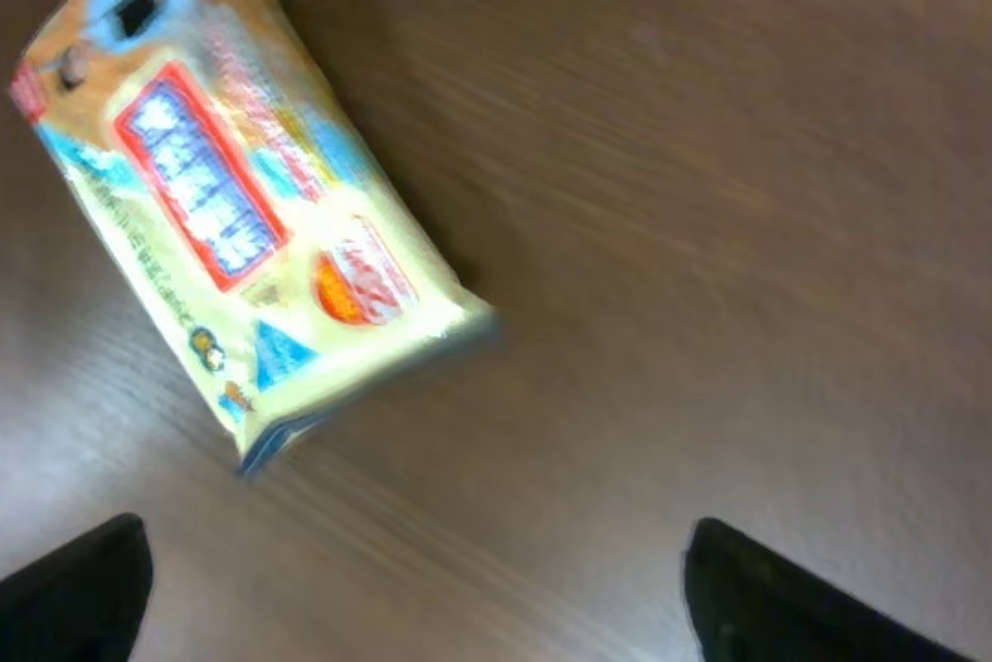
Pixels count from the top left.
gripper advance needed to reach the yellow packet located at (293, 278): 15 centimeters
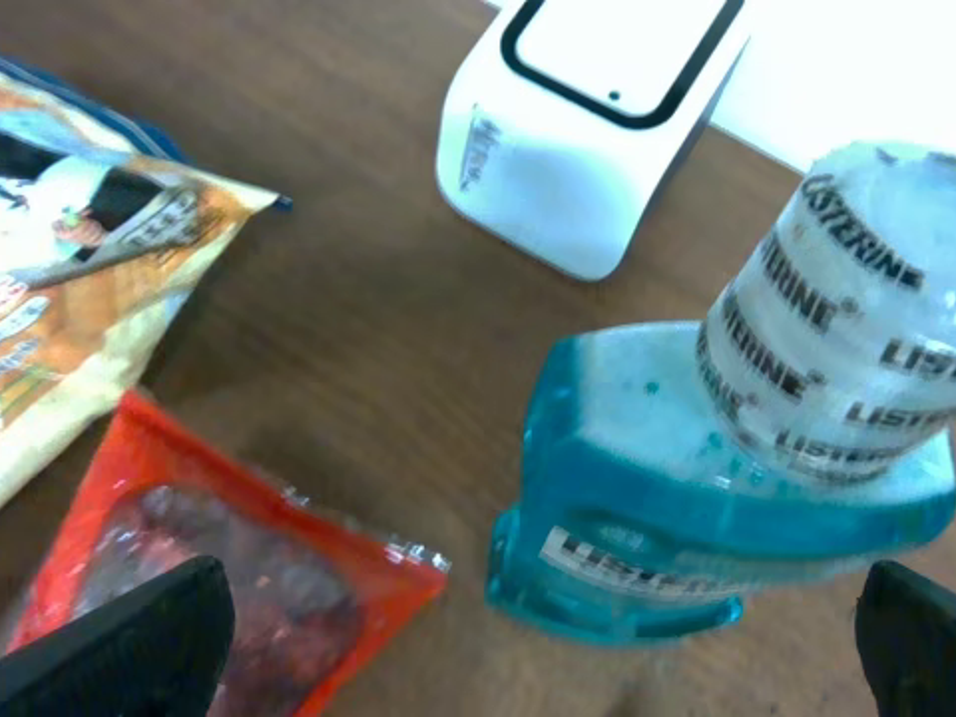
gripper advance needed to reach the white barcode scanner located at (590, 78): 19 centimeters
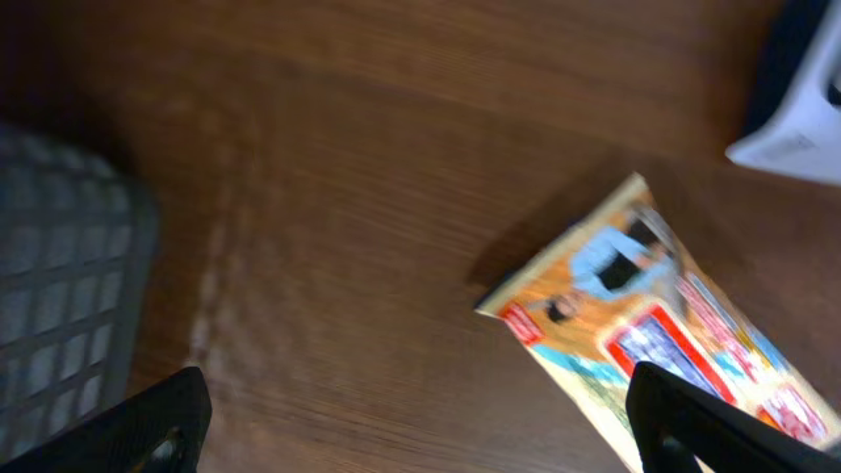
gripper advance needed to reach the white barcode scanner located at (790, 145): 18 centimeters
